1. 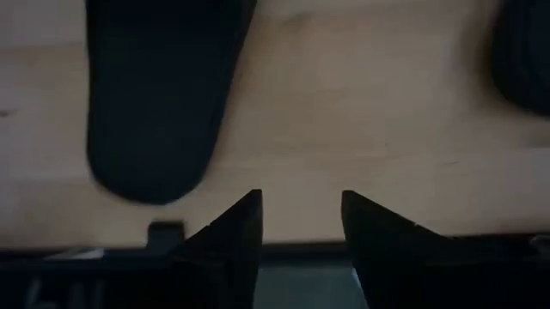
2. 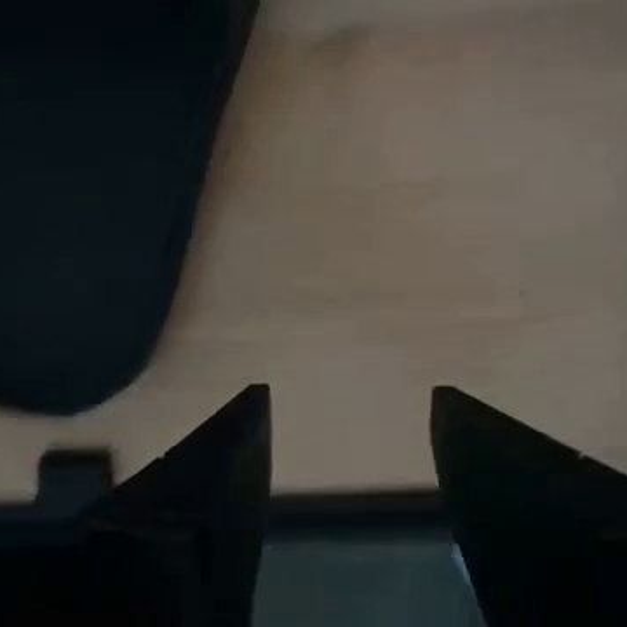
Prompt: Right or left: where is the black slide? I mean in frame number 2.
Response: left

